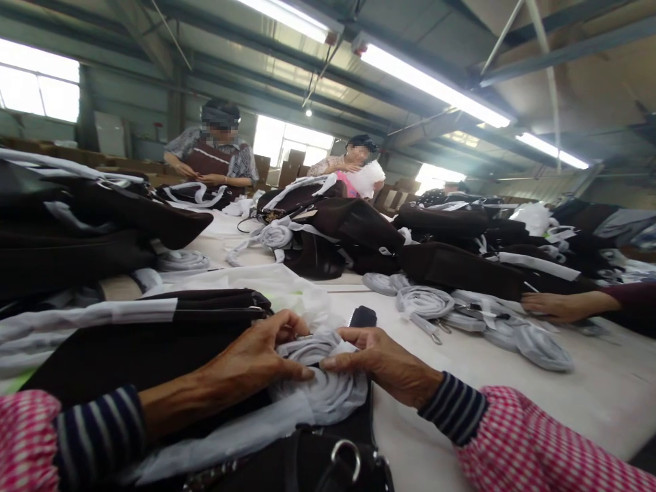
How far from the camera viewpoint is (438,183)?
5.920 metres

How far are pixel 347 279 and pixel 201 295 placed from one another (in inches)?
14.93

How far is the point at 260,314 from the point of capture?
0.292 m

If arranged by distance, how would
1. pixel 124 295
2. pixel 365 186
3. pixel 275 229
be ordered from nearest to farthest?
pixel 124 295
pixel 275 229
pixel 365 186

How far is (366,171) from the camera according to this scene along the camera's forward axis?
53.50 inches

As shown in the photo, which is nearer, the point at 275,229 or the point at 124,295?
the point at 124,295

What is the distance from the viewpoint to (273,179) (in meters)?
5.489

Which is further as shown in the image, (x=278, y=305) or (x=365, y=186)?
(x=365, y=186)

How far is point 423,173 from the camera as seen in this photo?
20.042 feet

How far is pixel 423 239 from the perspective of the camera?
0.902 m

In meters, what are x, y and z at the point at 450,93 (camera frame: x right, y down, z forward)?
(0.651, -1.073, 1.120)

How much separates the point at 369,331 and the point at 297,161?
18.513 ft

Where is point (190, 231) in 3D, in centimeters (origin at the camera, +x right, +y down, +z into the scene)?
(-28.5, -3.9, 43.9)

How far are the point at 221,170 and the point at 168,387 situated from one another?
144.0 cm

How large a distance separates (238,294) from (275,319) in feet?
0.284

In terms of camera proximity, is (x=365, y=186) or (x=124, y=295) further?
(x=365, y=186)

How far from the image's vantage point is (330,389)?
241mm

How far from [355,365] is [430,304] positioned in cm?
31.3

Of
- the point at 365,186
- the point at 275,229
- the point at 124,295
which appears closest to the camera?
the point at 124,295

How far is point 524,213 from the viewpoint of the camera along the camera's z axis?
1995mm

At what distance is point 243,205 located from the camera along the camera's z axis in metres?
1.051

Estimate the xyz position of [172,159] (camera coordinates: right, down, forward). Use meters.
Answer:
(-0.864, -0.640, 1.171)

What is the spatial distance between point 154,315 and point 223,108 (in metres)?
1.341
